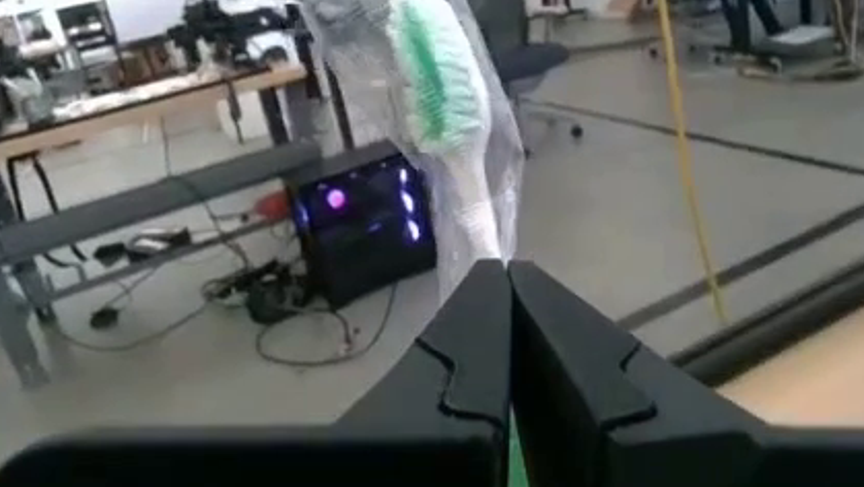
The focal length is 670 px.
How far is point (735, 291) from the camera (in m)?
2.01
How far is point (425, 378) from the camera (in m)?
0.07
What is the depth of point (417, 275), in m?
2.57
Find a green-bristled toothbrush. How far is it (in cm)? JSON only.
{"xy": [446, 91], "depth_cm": 11.7}
